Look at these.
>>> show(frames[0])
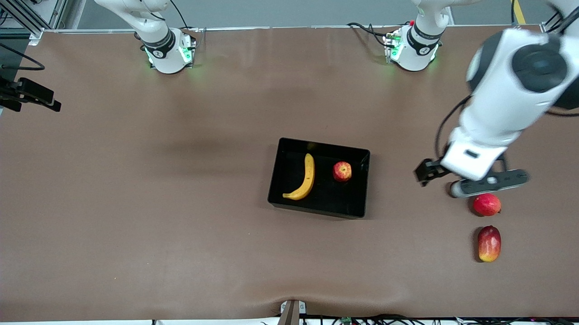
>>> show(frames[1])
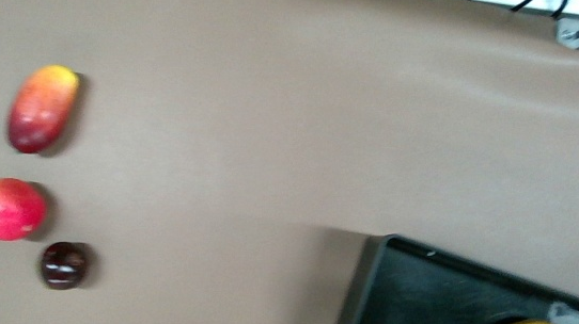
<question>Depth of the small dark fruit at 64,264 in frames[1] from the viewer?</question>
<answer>Its depth is about 503 mm.</answer>
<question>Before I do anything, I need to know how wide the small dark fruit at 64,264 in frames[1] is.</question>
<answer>I'd say 56 mm.</answer>
